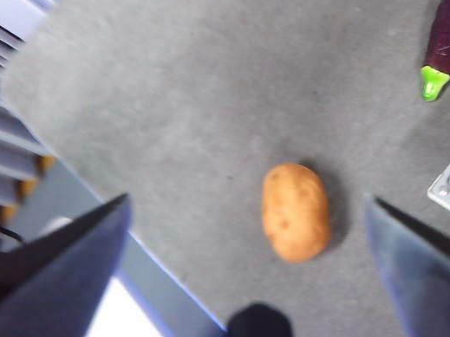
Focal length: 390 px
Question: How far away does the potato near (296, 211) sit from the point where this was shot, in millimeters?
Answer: The potato near (296, 211) appears at a camera distance of 342 millimeters.

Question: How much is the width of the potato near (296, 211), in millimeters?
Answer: Measured across, the potato near (296, 211) comes to 62 millimeters.

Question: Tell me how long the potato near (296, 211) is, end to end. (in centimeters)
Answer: From one end to the other, the potato near (296, 211) is roughly 9 centimeters.

